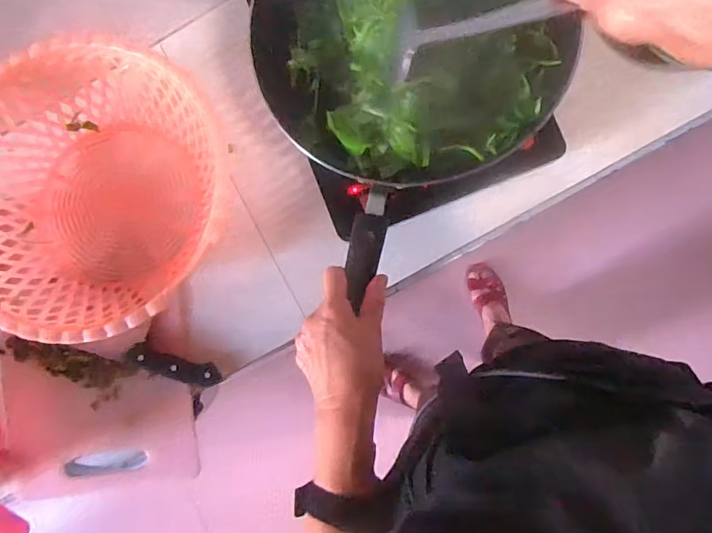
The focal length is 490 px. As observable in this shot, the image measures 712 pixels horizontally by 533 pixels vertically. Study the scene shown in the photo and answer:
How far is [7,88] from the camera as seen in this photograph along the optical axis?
0.568m

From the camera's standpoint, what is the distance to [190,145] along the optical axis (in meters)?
0.618

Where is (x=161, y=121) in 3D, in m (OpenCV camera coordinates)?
(-0.249, -0.185, 0.615)

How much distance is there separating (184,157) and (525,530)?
0.561 meters

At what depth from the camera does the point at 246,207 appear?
2.064 ft

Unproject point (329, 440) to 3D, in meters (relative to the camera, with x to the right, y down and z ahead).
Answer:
(-0.021, 0.138, 0.383)

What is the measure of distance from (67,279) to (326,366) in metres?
0.421

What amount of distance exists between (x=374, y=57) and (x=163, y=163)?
1.033ft

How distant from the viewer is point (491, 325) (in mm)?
1231

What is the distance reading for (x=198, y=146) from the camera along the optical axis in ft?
2.002

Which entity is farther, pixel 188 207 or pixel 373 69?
pixel 188 207

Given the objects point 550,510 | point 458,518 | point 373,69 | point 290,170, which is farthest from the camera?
point 290,170

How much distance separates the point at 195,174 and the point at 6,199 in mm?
231

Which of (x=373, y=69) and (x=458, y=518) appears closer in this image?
(x=458, y=518)

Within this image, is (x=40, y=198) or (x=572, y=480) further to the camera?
(x=40, y=198)

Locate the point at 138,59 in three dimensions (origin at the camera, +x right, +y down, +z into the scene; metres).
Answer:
(-0.247, -0.235, 0.544)

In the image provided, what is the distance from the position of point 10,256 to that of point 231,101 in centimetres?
33.7

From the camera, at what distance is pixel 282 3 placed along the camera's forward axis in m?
0.517

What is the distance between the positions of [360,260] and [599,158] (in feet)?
1.203

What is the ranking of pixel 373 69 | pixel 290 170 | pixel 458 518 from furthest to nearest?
pixel 290 170
pixel 373 69
pixel 458 518

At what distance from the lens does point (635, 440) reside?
0.855 feet

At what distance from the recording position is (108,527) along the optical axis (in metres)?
1.509

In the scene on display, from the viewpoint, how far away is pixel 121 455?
786 mm
